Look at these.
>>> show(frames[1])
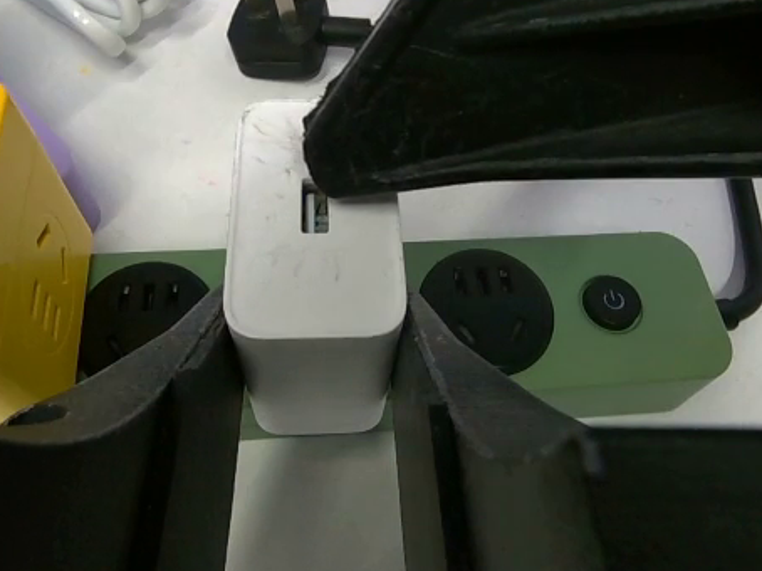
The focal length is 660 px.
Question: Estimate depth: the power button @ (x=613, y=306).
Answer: 17.7 cm.

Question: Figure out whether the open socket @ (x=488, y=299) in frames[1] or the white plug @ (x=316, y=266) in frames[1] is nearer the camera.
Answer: The white plug.

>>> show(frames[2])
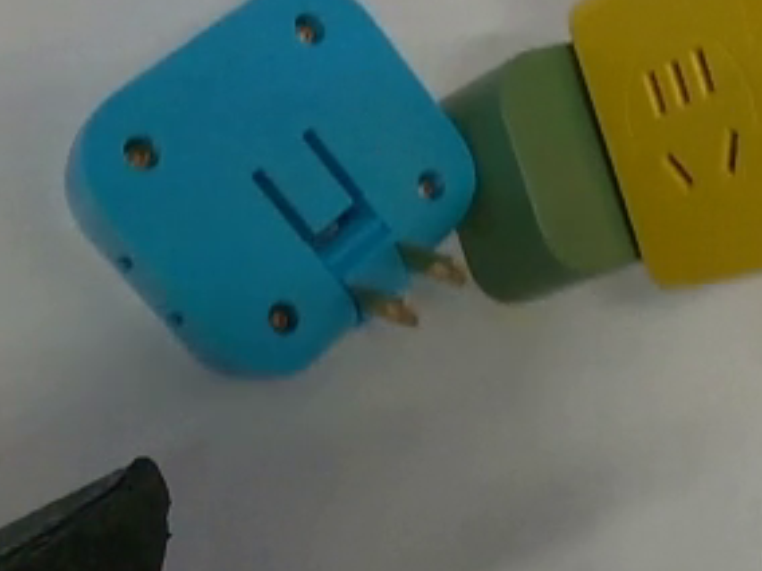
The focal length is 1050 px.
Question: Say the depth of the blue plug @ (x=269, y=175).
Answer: 18.4 cm.

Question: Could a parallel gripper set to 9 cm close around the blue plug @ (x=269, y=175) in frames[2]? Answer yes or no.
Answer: Yes.

